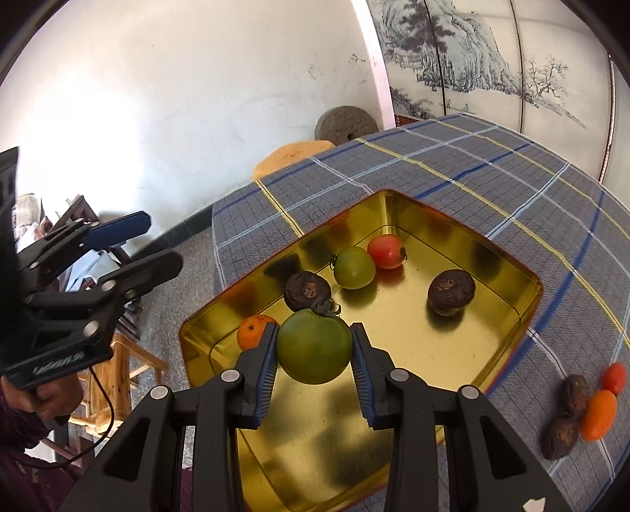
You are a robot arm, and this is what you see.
- Is it the green fruit at 355,269 or the gold tray that's closer to the camera?
- the gold tray
- How far back from the lens is the dark wrinkled fruit at 305,288 (m)?
- 0.196 metres
- What's the minimum gripper opening that fits around the green fruit at 355,269 (m)?
- 0.035 metres
- How wide do my fingers need to spread to hold the red tomato at 386,249 (m)?
- 0.030 metres
